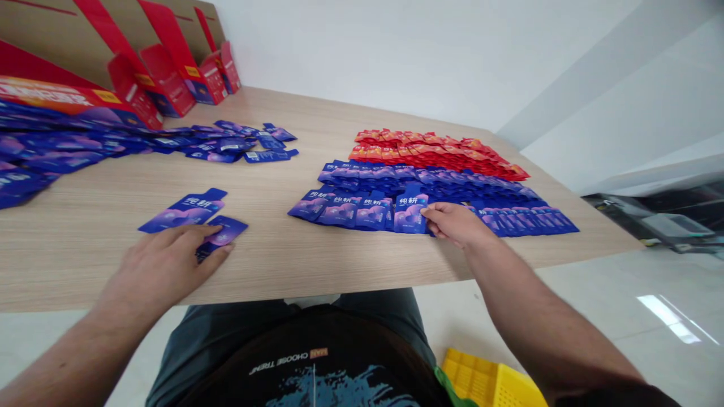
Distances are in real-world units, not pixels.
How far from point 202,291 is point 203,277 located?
0.087 ft

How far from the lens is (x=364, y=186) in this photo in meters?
0.46

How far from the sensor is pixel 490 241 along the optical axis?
264 mm

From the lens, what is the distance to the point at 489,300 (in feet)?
0.88

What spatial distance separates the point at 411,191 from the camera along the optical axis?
0.38 m

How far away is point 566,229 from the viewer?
0.47m

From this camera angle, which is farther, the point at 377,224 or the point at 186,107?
the point at 186,107

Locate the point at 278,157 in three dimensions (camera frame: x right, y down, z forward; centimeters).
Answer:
(-22.0, -16.9, 48.0)

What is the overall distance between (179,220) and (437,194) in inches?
21.96

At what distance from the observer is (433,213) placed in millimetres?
322

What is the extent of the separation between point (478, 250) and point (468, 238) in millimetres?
27

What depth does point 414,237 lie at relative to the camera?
1.311ft

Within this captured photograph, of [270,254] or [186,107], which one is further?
[186,107]

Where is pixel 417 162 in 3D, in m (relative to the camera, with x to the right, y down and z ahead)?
(0.181, -0.174, 0.550)

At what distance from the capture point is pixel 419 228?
343 millimetres

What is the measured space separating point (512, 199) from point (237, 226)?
0.72 meters

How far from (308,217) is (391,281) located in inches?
8.69

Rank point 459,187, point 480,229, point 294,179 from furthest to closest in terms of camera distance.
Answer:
point 459,187 > point 294,179 > point 480,229

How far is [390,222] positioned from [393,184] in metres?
0.14

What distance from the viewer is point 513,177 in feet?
2.11

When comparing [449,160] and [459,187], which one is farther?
[449,160]

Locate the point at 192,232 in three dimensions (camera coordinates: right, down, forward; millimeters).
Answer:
(-241, 55, 254)

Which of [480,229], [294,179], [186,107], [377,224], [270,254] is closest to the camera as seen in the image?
[480,229]
